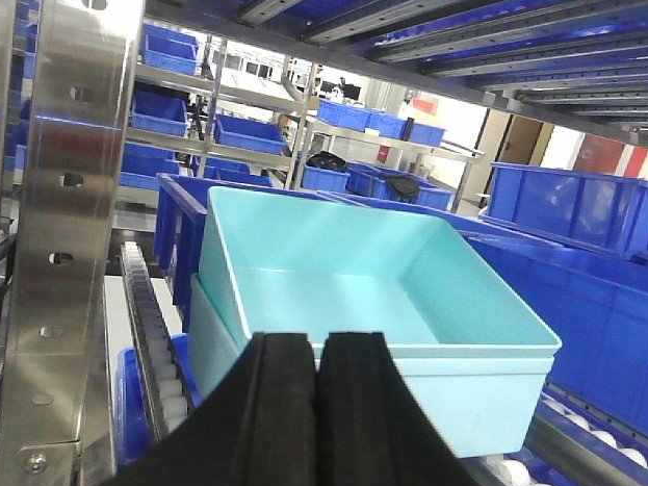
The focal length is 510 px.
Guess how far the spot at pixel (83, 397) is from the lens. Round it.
It's about 0.39 m away.

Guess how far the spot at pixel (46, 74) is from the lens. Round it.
It's about 0.29 m away.

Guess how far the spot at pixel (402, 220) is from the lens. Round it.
It's about 0.68 m away.

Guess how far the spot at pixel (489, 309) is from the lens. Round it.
It's about 0.58 m away.

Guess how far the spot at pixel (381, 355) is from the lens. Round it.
It's about 0.11 m away.

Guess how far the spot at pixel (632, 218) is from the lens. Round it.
It's about 1.07 m away.

